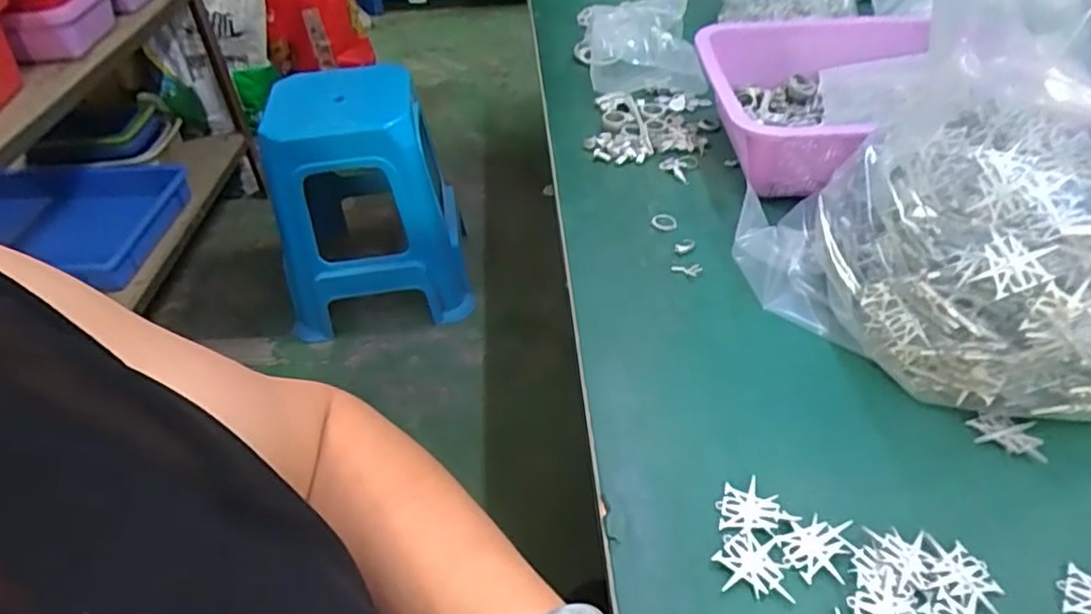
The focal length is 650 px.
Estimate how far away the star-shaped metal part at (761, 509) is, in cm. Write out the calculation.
Opposite edges: (717, 510), (800, 517)
True span ≈ 4.5 cm
Span in pixels = √((800 - 717)² + (517 - 510)²) = 83 px
Depth = focal length · true span / span in pixels = 650 · 4.5 / 83 = 35.2 cm
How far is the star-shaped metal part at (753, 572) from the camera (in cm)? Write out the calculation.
Opposite edges: (724, 539), (795, 602)
True span ≈ 4.8 cm
Span in pixels = √((795 - 724)² + (602 - 539)²) = 95 px
Depth = focal length · true span / span in pixels = 650 · 4.8 / 95 = 32.8 cm
